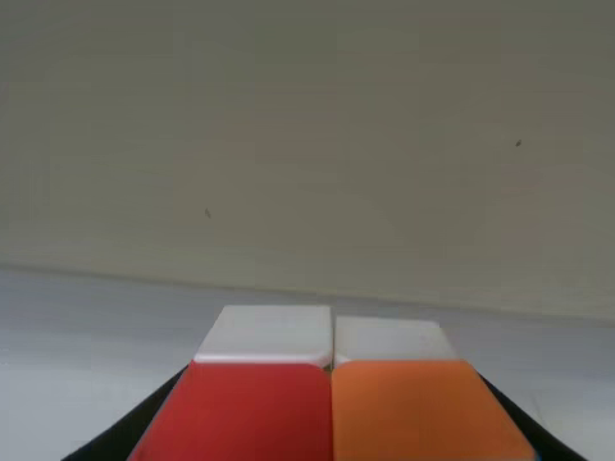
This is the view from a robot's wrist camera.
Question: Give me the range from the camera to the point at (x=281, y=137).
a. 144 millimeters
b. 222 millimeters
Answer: b

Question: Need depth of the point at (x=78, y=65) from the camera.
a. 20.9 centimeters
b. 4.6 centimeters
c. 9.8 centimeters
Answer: a

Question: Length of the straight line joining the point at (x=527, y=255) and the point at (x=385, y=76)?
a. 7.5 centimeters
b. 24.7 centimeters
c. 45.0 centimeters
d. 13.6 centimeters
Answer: d

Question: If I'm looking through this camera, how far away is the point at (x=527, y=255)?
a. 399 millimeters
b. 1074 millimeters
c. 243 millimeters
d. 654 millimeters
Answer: c

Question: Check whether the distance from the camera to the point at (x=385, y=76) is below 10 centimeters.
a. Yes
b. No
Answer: b

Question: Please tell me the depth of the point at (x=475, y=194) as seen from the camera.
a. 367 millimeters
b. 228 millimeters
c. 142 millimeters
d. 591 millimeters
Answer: b

